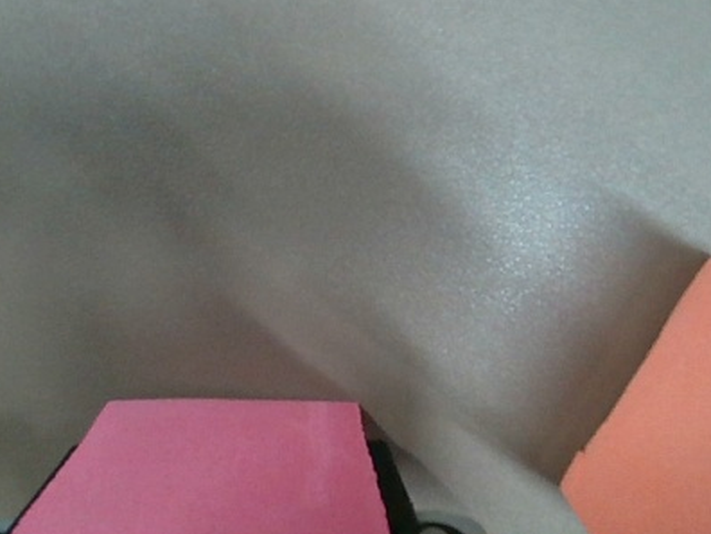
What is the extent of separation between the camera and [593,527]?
0.143 m

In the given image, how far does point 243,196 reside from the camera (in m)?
0.156

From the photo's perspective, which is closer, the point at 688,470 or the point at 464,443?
the point at 688,470

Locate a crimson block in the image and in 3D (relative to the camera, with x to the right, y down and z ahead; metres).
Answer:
(209,504), at (-0.025, 0.039, 0.116)

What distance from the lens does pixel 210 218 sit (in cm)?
15.7

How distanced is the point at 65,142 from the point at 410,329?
0.297ft

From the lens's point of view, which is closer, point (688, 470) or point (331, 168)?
point (688, 470)

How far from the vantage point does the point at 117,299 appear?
0.160 meters

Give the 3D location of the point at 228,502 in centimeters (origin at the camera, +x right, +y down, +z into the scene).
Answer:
(-2.1, 3.9, 11.7)

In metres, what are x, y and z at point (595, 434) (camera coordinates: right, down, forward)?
(0.053, 0.037, 0.164)

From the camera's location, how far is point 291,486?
0.124 metres

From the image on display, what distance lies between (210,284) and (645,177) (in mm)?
98

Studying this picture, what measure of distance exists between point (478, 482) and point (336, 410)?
1.47 inches

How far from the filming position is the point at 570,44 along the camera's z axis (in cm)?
15.1

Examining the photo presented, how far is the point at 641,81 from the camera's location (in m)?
0.152

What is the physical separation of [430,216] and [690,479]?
69mm

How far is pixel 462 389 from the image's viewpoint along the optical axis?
0.534ft
